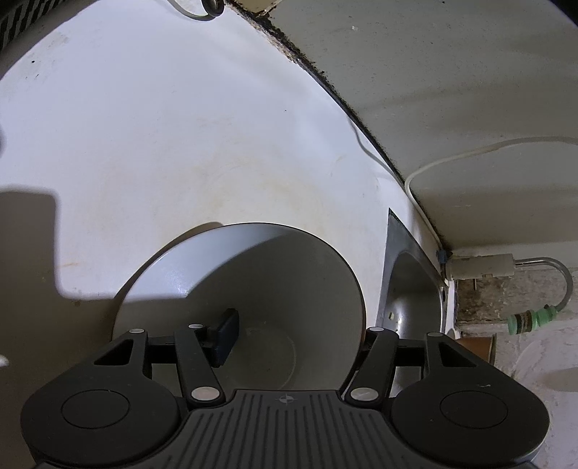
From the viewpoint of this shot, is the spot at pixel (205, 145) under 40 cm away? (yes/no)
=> yes
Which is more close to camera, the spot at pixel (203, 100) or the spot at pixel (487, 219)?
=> the spot at pixel (203, 100)
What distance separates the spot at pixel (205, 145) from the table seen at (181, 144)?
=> 1.9 cm
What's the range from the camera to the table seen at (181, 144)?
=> 16.5 cm
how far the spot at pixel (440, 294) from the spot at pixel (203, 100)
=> 65.1 cm
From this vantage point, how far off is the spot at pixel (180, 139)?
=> 16.4 cm
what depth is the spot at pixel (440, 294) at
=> 59.4 cm
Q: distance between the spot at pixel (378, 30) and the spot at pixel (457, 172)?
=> 26.6 cm
